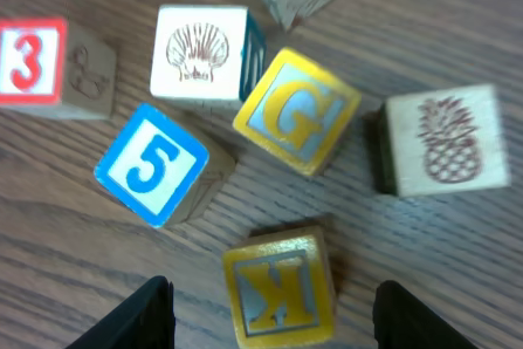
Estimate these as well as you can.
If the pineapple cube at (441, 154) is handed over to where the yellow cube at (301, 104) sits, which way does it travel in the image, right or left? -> Left.
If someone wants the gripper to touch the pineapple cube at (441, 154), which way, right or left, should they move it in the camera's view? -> Right.
